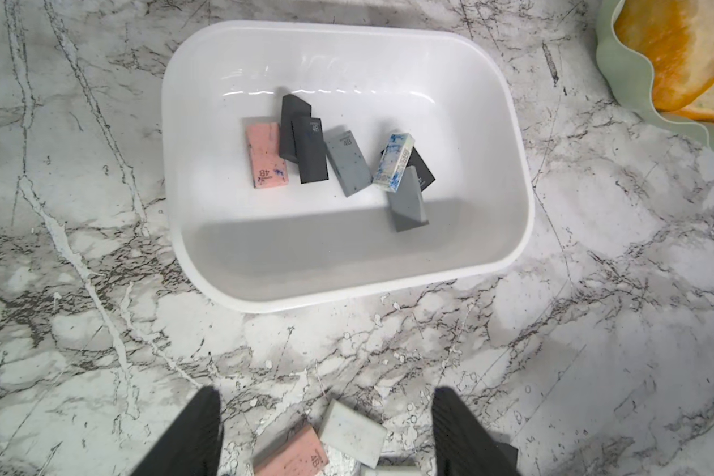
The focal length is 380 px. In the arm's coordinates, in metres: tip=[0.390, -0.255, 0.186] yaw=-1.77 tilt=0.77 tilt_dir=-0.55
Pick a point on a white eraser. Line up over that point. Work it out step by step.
White eraser: pixel (350, 432)
Where the gripper would land: (239, 333)
Offset right in the image ≈ 0.074 m
Offset up in the image ≈ -0.059 m
Image right, in the arm's axes = (cos(yaw), sin(yaw)) = (cos(-1.77), sin(-1.77)) = (-0.198, -0.980)
Image up, in the arm's axes = (-sin(yaw), cos(yaw)) = (0.980, -0.198)
Move = offset right * image right + offset up * image up = 0.074 * (-0.198, -0.980) + (-0.059) * (0.980, -0.198) = (-0.072, -0.061) m
Target = tip + move = (0.390, -0.255) + (-0.072, -0.061) = (0.318, -0.316) m
Distance to move = sqrt((-0.072)^2 + (-0.061)^2) = 0.094 m
Lined up before the move (within 0.02 m)? 0.094 >= 0.02, so no
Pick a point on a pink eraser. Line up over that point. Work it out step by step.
Pink eraser: pixel (290, 468)
Where the gripper would land: (239, 333)
Offset right in the image ≈ 0.033 m
Offset up in the image ≈ -0.075 m
Image right, in the arm's axes = (cos(yaw), sin(yaw)) = (cos(-1.77), sin(-1.77)) = (-0.198, -0.980)
Image up, in the arm's axes = (-sin(yaw), cos(yaw)) = (0.980, -0.198)
Move = offset right * image right + offset up * image up = 0.033 * (-0.198, -0.980) + (-0.075) * (0.980, -0.198) = (-0.080, -0.017) m
Target = tip + move = (0.390, -0.255) + (-0.080, -0.017) = (0.310, -0.272) m
Distance to move = sqrt((-0.080)^2 + (-0.017)^2) = 0.082 m
Lined up before the move (within 0.02 m)? 0.082 >= 0.02, so no
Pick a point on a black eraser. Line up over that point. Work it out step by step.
Black eraser: pixel (305, 125)
Where the gripper would land: (239, 333)
Offset right in the image ≈ 0.037 m
Offset up in the image ≈ 0.132 m
Image right, in the arm's axes = (cos(yaw), sin(yaw)) = (cos(-1.77), sin(-1.77)) = (-0.198, -0.980)
Image up, in the arm's axes = (-sin(yaw), cos(yaw)) = (0.980, -0.198)
Move = offset right * image right + offset up * image up = 0.037 * (-0.198, -0.980) + 0.132 * (0.980, -0.198) = (0.122, -0.062) m
Target = tip + move = (0.390, -0.255) + (0.122, -0.062) = (0.512, -0.317) m
Distance to move = sqrt(0.122^2 + (-0.062)^2) = 0.137 m
Lined up before the move (within 0.02 m)? 0.137 >= 0.02, so no
